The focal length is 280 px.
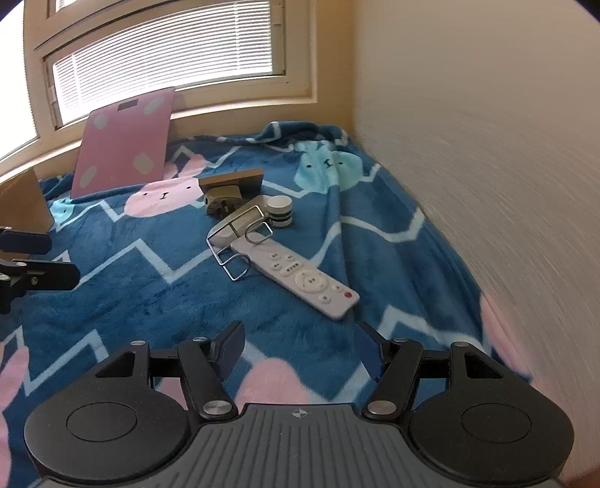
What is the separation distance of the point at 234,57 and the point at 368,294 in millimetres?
632

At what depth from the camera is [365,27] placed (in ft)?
1.212

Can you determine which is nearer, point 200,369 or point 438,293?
point 200,369

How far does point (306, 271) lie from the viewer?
268mm

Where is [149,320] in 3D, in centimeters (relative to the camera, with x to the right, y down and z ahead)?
(-14.5, 5.9, 24.0)

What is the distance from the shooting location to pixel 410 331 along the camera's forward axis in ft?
0.740

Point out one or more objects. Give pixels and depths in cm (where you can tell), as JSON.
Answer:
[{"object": "white remote", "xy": [300, 276], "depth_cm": 26.2}, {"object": "pink bathroom scale", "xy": [126, 143], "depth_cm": 49.3}, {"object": "small striped white cylinder", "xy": [279, 211], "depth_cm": 33.4}, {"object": "beige wall", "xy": [488, 131], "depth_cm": 18.4}, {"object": "bent wire clip", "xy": [217, 255]}]

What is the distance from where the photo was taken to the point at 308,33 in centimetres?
49.4

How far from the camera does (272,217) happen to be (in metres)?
0.341

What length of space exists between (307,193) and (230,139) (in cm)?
24.7

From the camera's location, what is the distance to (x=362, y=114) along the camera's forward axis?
48.3 cm

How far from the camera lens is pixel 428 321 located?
0.757ft

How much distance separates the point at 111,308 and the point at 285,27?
2.169 ft

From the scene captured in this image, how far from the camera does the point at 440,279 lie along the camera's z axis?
244 millimetres

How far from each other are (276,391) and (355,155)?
409 millimetres

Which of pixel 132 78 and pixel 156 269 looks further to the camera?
pixel 132 78

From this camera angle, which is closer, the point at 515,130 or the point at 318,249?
the point at 515,130

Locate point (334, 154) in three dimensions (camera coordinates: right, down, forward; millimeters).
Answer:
(64, -189, 480)
